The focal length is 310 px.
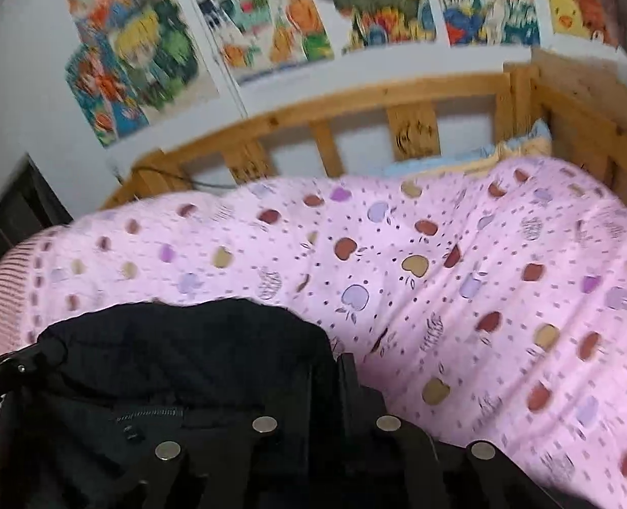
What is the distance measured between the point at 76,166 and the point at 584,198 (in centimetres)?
145.2

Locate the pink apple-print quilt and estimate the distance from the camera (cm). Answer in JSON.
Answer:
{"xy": [495, 266], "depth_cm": 21.0}

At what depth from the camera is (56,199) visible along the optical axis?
110.5 centimetres

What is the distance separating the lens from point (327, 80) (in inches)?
27.80

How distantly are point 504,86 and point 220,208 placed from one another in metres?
0.680

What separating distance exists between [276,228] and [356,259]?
0.259ft

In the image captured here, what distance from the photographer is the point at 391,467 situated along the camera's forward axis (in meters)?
0.063

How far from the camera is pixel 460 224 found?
9.38 inches

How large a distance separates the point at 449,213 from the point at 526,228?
0.222 feet

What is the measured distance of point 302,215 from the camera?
0.933 ft

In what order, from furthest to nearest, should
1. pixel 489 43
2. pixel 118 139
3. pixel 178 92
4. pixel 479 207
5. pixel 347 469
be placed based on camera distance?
pixel 118 139 → pixel 178 92 → pixel 489 43 → pixel 479 207 → pixel 347 469

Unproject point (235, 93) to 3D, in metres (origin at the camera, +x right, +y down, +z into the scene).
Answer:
(-0.209, -0.439, 0.758)

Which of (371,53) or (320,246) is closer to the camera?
(320,246)

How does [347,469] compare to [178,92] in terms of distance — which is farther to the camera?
[178,92]

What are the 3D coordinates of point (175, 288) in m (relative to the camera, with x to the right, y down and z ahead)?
(-0.138, 0.031, 0.293)

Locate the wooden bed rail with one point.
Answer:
(597, 108)

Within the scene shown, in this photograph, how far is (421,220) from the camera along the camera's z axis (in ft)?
0.828

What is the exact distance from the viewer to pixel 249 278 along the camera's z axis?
27.7 centimetres

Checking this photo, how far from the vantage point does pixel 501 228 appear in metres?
0.224
